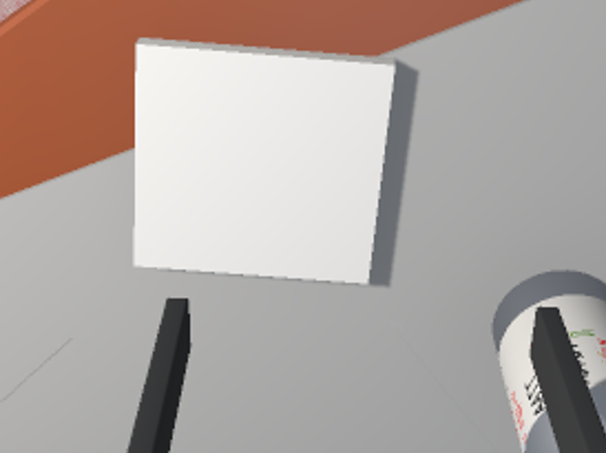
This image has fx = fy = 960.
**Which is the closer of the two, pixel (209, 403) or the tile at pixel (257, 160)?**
the tile at pixel (257, 160)

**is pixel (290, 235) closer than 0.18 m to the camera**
no

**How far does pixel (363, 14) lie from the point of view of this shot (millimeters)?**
around 287 mm

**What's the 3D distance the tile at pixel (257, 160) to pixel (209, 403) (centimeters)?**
around 10.5 cm

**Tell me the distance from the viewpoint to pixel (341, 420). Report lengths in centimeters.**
around 36.3 cm

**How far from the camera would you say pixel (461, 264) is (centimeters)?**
around 32.8 cm

